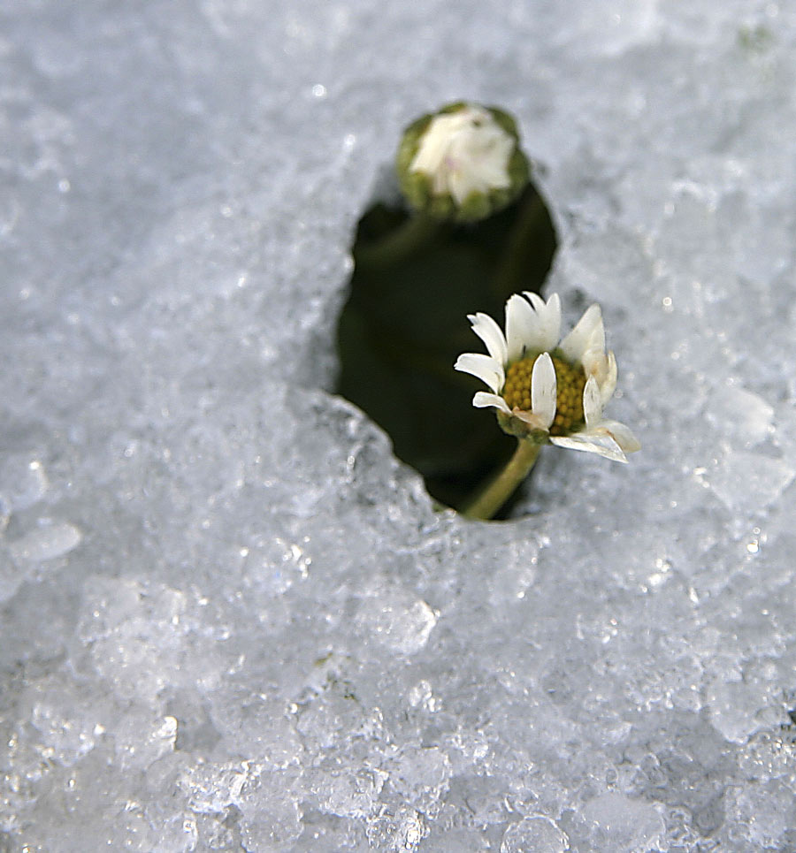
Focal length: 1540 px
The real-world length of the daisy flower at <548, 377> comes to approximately 1.8 cm.
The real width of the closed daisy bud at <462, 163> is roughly 1.2 cm.
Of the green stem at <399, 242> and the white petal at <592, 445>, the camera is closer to the white petal.
